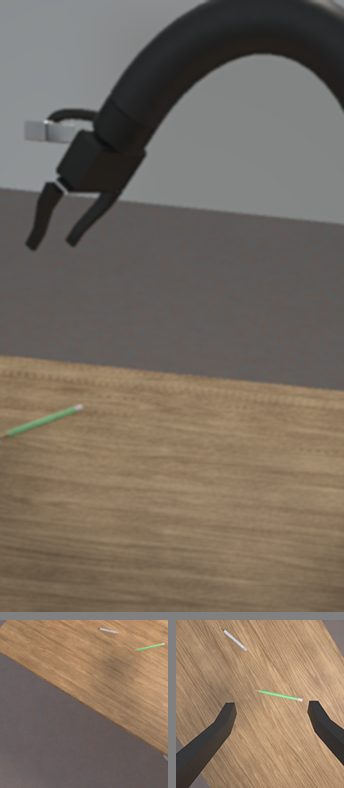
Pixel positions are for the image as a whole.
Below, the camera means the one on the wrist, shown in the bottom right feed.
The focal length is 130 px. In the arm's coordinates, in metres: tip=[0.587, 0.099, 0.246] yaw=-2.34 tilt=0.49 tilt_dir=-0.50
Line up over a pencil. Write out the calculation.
Pencil: at (280, 695)
Where the gripper would land: (284, 690)
Offset right in the image ≈ -0.012 m
Offset up in the image ≈ -0.013 m
Image right, in the arm's axes = (cos(yaw), sin(yaw)) = (cos(-2.34), sin(-2.34)) = (-0.696, -0.718)
Image up, in the arm's axes = (-sin(yaw), cos(yaw)) = (0.718, -0.696)
Move = offset right · image right + offset up · image up = -0.012 · (-0.696, -0.718) + (-0.013) · (0.718, -0.696) = (-0.001, 0.018) m
New position = tip + move = (0.587, 0.099) + (-0.001, 0.018) = (0.586, 0.117) m
Length of the move = √((-0.001)² + 0.018²) = 0.018 m
Lined up to begin with (within 0.02 m)? 0.018 < 0.02, so yes
